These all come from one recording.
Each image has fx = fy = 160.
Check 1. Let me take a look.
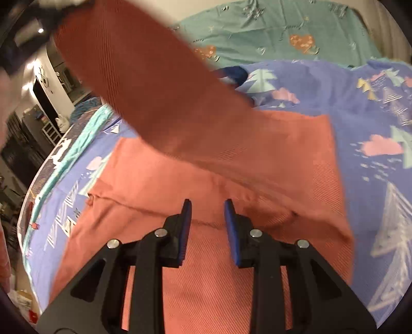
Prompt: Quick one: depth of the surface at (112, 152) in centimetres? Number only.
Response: 29.8

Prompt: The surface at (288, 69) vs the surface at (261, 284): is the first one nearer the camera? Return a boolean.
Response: False

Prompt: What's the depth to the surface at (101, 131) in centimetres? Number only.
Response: 57.2

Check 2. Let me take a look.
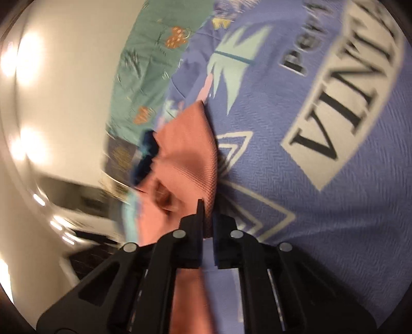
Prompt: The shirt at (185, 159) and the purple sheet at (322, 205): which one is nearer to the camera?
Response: purple sheet

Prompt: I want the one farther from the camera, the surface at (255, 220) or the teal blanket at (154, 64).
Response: teal blanket at (154, 64)

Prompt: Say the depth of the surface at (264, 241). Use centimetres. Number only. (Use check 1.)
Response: 7.3

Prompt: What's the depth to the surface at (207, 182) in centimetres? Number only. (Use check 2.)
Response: 12.3

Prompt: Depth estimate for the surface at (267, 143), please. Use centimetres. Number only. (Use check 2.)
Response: 8.9

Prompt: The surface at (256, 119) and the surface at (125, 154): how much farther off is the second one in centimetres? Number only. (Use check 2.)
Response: 116.6

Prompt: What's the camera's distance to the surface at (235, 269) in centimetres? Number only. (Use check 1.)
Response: 10.6

